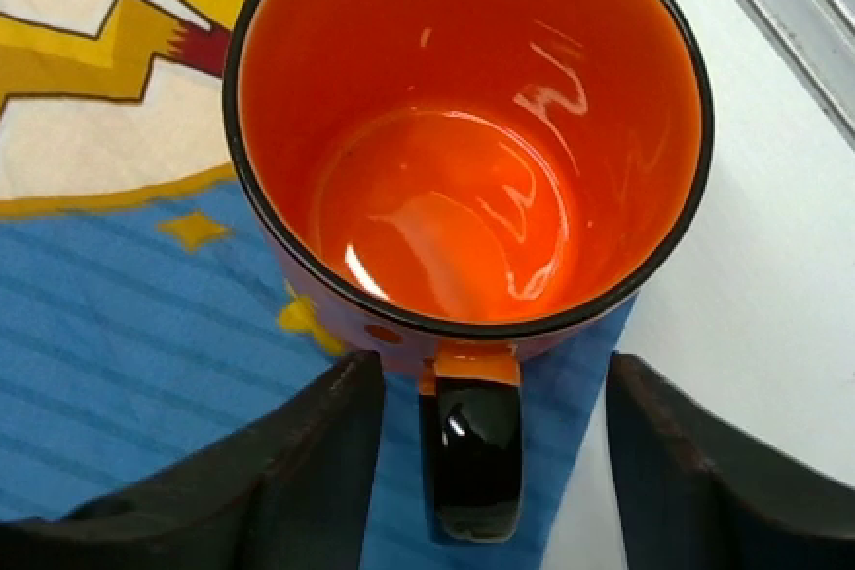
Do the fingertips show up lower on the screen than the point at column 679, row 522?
No.

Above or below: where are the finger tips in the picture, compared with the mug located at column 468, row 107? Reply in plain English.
In the picture, the finger tips are below the mug located at column 468, row 107.

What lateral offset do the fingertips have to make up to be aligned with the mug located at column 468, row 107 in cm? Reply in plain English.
Best guess: 0.6 cm to the left.

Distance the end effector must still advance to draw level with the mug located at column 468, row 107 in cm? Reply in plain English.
6.6 cm ahead.

